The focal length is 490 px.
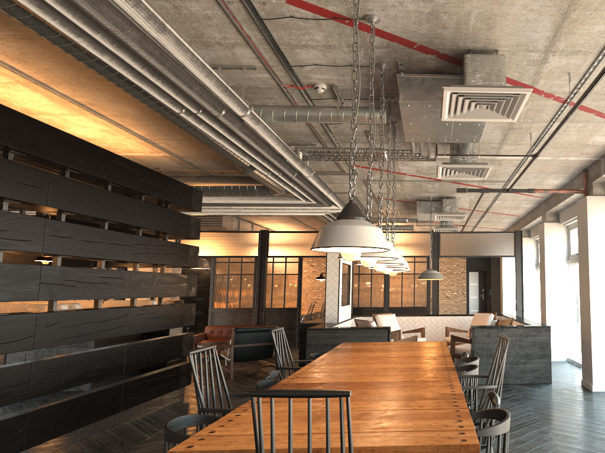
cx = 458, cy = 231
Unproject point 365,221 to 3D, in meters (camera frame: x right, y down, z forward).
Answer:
(-0.43, -0.05, 2.26)

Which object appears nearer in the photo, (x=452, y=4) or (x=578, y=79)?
(x=452, y=4)

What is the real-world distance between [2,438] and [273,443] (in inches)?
135

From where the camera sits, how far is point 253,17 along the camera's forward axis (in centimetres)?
313

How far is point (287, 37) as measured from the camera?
3.38m

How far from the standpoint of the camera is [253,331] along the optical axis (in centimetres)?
784

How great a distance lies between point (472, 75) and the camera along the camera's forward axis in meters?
3.50

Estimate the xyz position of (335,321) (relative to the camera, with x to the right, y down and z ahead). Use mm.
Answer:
(-2047, 1515, 8232)

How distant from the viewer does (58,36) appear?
2770 millimetres

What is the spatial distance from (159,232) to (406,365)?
12.9 feet

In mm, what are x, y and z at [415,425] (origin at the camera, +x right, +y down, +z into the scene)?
(-184, 836, 2114)

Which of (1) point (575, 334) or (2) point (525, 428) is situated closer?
(2) point (525, 428)

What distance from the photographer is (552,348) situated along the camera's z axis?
9.40 meters

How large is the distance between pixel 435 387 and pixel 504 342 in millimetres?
810

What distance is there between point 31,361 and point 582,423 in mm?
4910

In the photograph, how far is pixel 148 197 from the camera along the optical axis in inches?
226

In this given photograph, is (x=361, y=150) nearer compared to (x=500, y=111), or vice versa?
(x=500, y=111)

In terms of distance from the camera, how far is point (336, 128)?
5.28m

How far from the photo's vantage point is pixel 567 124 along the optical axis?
17.1ft

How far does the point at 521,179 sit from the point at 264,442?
20.8ft

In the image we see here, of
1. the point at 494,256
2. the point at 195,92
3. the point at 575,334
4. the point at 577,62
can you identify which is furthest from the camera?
the point at 494,256

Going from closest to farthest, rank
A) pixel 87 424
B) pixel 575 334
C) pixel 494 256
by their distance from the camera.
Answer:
pixel 87 424, pixel 575 334, pixel 494 256

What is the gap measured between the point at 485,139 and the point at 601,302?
2838 mm
